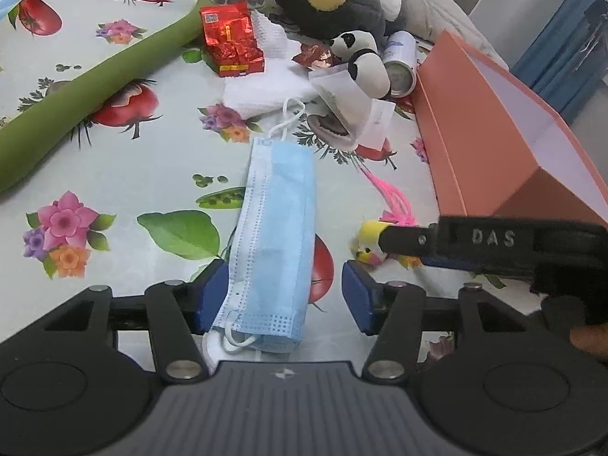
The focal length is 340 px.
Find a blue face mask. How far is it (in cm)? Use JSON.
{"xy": [273, 239], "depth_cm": 20.8}
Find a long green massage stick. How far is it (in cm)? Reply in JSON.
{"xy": [71, 106], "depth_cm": 21.1}
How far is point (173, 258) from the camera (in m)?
0.196
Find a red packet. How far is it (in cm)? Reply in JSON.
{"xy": [232, 37], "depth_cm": 35.7}
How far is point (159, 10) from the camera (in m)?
0.389
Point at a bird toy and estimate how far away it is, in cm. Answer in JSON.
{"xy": [372, 241], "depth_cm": 24.3}
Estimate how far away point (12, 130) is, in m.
0.169
